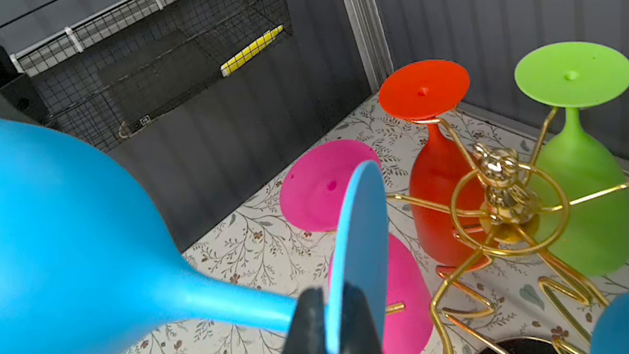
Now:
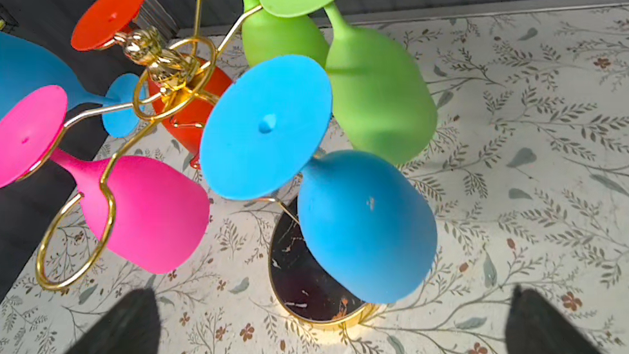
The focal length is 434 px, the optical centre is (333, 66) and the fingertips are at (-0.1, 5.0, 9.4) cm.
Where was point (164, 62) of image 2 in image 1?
[512, 191]
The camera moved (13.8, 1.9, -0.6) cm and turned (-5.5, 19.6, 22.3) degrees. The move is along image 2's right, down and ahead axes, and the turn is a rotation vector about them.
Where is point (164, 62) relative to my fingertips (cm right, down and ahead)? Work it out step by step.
Same point in image 1: (512, 191)
Lens distortion: small
Corrected for the turn = (512, 191) rotated by (5.5, -19.6, -22.3) degrees = (378, 97)
Parallax in x = 378 - 164 = 214 px
Pixels from centre = 378 - 333 = 45 px
Depth = (focal length * move right - pixels from centre * move ahead) / parallax = (434 * 13.8 - 45 * (-0.6)) / 214 = (5989.2 - (-27)) / 214 = 6016.2 / 214 = 28.1 cm
Right of the camera = (x - centre x) * depth / focal length = (164 - 333) * 28.1 / 434 = -10.9 cm
Down from the camera = (y - centre y) * depth / focal length = (62 - 66) * 28.1 / 434 = -0.3 cm
From the fingertips = (right, down, depth) - fingertips = (-10.9, -0.3, 28.1) - (-0.1, 5.0, 9.4) = (-10.8, -5.3, 18.7) cm
Would the fingertips close on that exact spot? no
